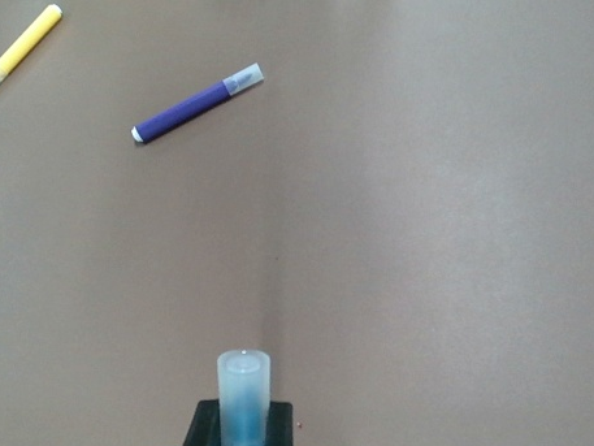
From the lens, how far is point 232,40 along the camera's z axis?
19.82 inches

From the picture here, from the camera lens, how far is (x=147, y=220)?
430 millimetres

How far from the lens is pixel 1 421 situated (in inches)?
14.80

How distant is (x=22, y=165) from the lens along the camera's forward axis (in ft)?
1.617

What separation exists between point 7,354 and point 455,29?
47.0 centimetres

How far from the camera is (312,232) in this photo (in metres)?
0.391

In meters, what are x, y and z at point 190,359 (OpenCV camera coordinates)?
(-0.079, 0.101, 0.366)

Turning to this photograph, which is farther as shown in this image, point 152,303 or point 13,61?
point 13,61

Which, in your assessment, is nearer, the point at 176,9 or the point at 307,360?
the point at 307,360

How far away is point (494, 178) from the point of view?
1.242 ft

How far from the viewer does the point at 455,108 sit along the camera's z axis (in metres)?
0.413

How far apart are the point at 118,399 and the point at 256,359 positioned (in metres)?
0.266

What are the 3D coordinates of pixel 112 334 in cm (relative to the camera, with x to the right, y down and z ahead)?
(-14.6, 8.9, 38.9)

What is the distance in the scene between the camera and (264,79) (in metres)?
0.471

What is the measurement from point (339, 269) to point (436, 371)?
9.8 cm

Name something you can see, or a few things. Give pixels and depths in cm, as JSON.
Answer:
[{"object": "blue marker", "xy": [245, 438], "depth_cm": 14.2}]

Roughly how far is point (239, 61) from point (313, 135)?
0.397ft

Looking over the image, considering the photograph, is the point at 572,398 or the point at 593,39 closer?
the point at 572,398
